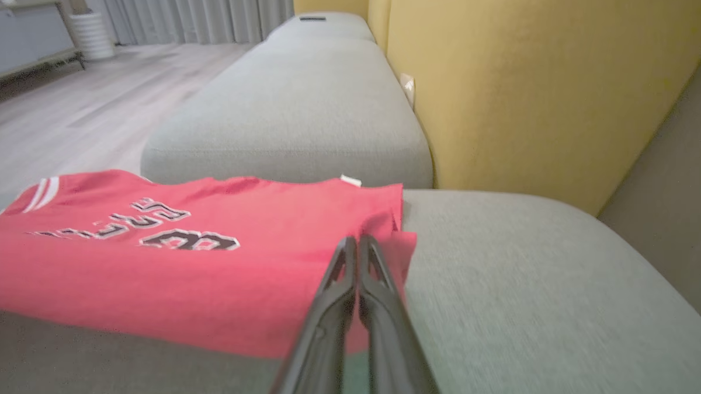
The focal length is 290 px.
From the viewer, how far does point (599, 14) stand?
34.0 centimetres

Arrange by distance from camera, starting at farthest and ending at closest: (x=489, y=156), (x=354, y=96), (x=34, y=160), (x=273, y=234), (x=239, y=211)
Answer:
1. (x=34, y=160)
2. (x=354, y=96)
3. (x=489, y=156)
4. (x=239, y=211)
5. (x=273, y=234)

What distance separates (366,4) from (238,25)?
5.274 feet

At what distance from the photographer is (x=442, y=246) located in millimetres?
267

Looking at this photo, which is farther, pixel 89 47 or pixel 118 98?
pixel 89 47

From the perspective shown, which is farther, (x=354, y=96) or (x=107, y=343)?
(x=354, y=96)

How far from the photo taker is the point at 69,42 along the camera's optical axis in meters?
2.246

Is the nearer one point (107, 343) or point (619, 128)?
point (107, 343)

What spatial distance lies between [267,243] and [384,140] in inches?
14.19

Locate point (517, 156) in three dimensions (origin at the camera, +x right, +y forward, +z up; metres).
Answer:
(0.260, 0.450, 0.063)

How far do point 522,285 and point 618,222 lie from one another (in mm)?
429

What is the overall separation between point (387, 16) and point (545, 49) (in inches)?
46.47

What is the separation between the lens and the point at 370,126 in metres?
0.567

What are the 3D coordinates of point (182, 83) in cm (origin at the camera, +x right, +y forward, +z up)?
(-114.6, 202.4, 77.5)

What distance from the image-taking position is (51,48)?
6.860 feet

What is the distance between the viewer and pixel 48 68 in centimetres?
234.7

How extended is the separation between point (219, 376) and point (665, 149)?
0.652 metres

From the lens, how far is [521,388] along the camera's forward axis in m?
0.164

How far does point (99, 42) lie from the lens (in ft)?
8.426

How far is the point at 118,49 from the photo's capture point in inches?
119.58

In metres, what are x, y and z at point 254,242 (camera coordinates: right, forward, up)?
(-0.082, 0.243, -0.039)

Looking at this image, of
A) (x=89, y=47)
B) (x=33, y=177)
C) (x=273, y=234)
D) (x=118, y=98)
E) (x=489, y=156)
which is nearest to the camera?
(x=273, y=234)

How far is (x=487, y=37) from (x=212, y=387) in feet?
1.612
